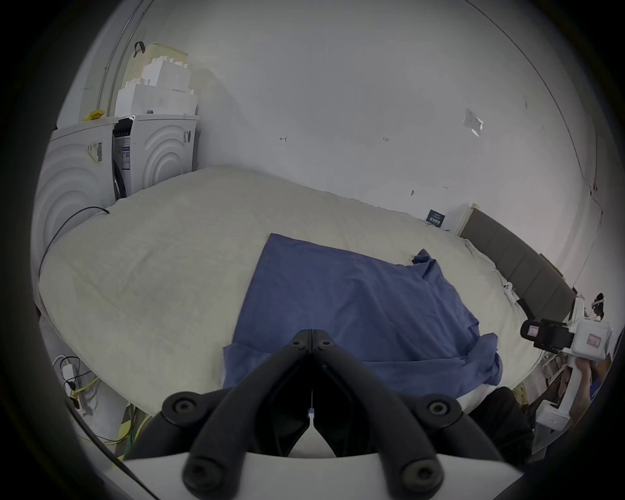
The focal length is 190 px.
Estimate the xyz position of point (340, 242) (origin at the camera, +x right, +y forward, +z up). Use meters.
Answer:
(0.088, 0.573, 0.026)

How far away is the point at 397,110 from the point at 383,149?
30.8 cm

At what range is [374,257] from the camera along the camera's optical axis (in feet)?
1.812

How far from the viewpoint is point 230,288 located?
12.48 inches

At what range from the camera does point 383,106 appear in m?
0.904

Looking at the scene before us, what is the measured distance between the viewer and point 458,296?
481 mm

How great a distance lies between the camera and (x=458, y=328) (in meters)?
0.355

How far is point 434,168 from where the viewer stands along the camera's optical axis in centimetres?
109.6

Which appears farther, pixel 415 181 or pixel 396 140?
pixel 415 181

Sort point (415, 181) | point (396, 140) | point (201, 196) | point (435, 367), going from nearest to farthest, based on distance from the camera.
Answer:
point (435, 367) → point (201, 196) → point (396, 140) → point (415, 181)

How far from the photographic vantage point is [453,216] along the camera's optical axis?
1.279m

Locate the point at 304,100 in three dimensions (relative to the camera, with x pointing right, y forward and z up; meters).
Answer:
(-0.052, 0.913, 0.946)

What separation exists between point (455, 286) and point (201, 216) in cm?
90.2

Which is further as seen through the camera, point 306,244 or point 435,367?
point 306,244

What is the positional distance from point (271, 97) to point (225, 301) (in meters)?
1.235

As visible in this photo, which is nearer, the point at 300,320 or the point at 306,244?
the point at 300,320

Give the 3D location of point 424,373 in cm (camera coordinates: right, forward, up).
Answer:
(20.2, 24.6, -22.3)

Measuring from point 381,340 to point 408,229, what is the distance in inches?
31.09

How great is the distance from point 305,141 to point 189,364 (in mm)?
1235

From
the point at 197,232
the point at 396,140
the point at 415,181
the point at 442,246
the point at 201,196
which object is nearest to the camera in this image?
the point at 197,232

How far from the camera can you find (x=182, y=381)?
6.44 inches

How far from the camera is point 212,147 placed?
106.4cm

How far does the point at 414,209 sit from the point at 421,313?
114.0 cm
